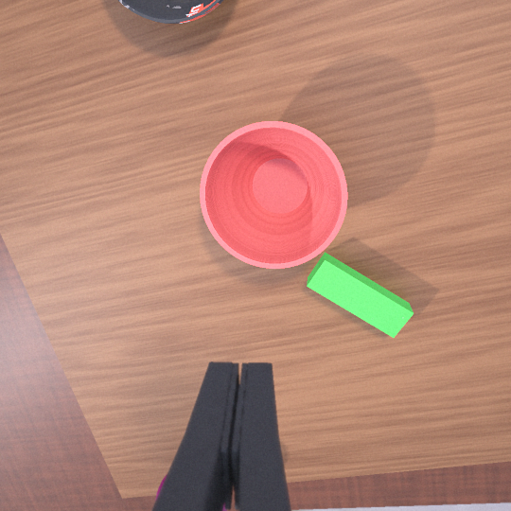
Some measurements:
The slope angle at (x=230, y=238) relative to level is 76 deg.
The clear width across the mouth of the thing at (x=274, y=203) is 7.5 cm.
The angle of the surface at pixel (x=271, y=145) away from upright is 32 deg.
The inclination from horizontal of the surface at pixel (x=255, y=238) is 64 deg.
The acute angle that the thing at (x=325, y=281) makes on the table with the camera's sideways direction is 30 deg.
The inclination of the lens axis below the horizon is 69 deg.
